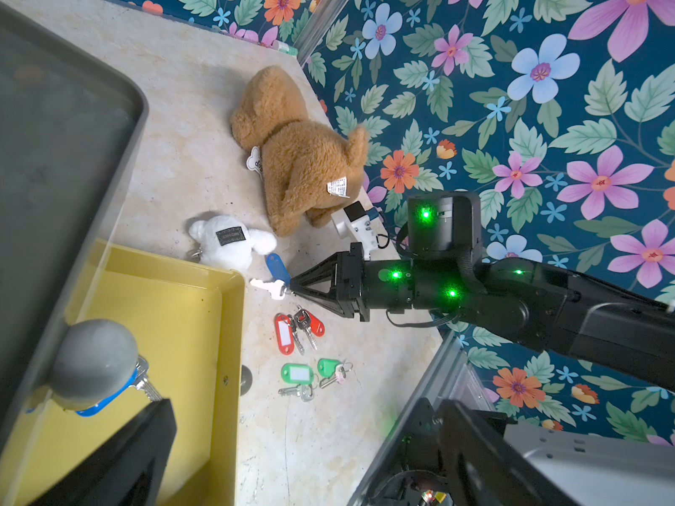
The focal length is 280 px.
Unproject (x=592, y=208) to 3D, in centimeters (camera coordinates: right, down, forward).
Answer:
(41.6, -6.8, 50.9)

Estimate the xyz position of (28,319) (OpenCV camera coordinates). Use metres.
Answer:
(-0.088, 0.018, 0.071)

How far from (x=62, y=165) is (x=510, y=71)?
25.15 inches

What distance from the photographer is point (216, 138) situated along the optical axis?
1.354 ft

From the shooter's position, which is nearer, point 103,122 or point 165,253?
point 103,122

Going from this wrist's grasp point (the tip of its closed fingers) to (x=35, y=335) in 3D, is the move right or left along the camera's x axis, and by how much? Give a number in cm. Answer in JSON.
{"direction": "left", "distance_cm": 7.6}

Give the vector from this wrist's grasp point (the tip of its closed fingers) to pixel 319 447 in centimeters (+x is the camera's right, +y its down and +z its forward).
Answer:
(-1.4, 17.6, 25.5)

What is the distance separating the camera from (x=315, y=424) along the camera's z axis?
0.356 meters

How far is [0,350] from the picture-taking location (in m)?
0.065

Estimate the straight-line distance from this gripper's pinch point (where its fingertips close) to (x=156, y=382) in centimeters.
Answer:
23.7

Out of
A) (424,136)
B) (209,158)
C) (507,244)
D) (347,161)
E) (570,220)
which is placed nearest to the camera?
(347,161)

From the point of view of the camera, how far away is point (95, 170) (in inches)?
3.79

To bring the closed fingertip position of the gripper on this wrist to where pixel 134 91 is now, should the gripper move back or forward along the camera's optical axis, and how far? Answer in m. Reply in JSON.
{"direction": "forward", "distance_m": 0.017}

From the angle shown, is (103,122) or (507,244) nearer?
(103,122)

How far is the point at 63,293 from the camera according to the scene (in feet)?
0.251

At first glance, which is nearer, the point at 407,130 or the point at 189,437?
the point at 189,437

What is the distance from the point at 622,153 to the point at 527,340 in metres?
0.396

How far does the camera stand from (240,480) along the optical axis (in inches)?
10.79

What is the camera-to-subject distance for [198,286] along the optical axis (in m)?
0.301

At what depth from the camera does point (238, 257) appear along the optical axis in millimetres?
328

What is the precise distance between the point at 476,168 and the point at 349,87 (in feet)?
1.111

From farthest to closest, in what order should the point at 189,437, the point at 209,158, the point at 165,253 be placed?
1. the point at 209,158
2. the point at 165,253
3. the point at 189,437

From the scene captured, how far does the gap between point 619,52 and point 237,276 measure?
0.605 metres

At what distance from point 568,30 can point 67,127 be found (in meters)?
0.644

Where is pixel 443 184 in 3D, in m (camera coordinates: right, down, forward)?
(0.219, -0.134, 0.621)

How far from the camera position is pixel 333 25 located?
2.167 feet

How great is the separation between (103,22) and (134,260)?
0.349 m
